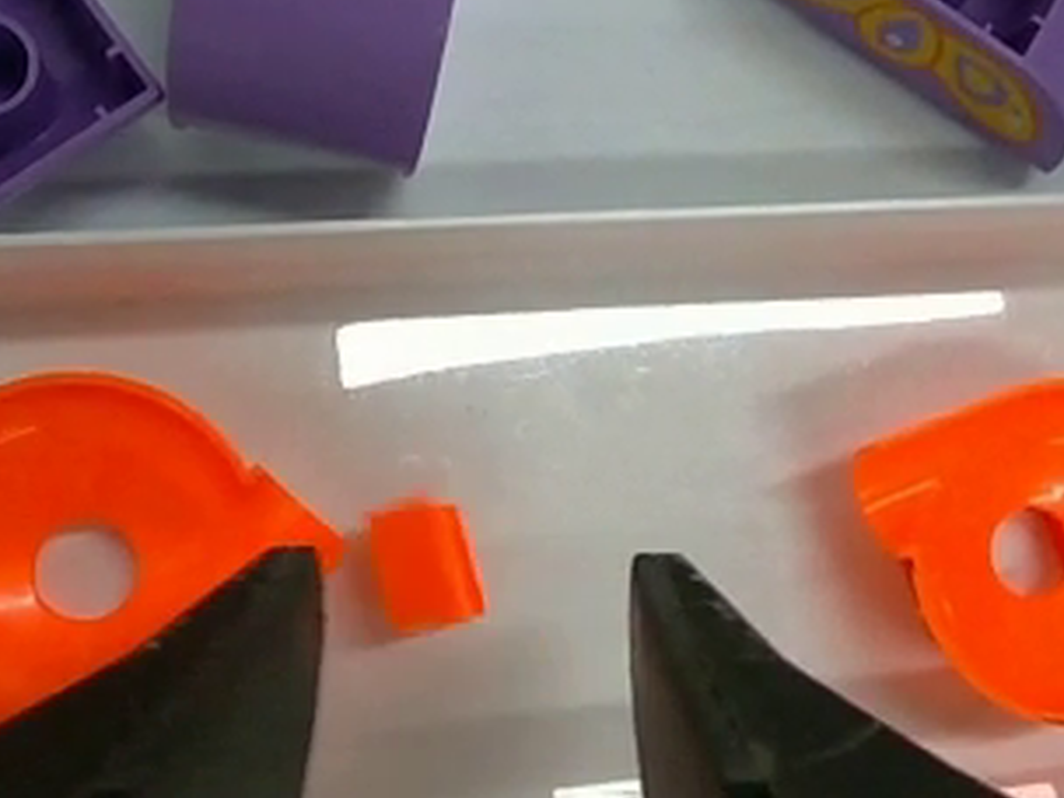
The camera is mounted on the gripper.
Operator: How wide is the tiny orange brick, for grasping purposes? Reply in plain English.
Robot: About 1.4cm, judging by the image.
